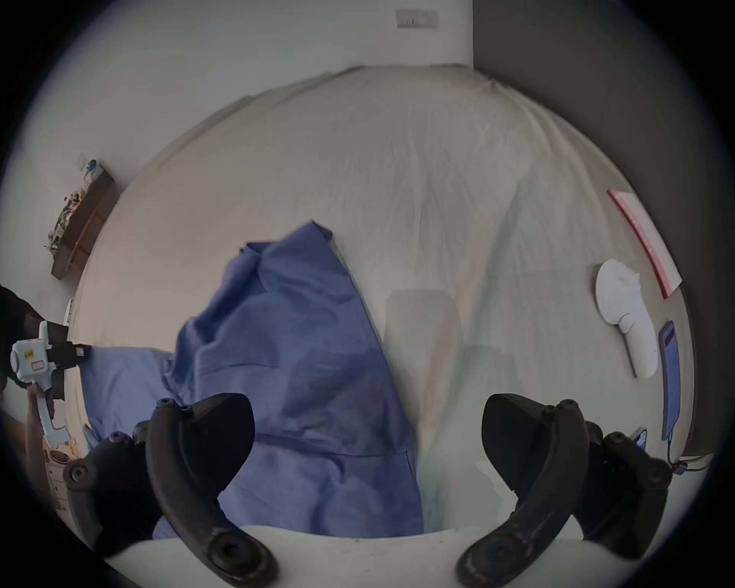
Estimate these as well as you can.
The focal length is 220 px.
Input: Q: distance between pixel (450, 121) and pixel (512, 370)? I need it in millimeters. Just the number.
Output: 382
Input: How far is pixel (495, 263) from where the picture was taken? I need it in millimeters. Just the number.
Output: 168
Input: distance pixel (191, 221) and pixel (320, 483)
I need it in millimeters. Just the number.
Output: 386
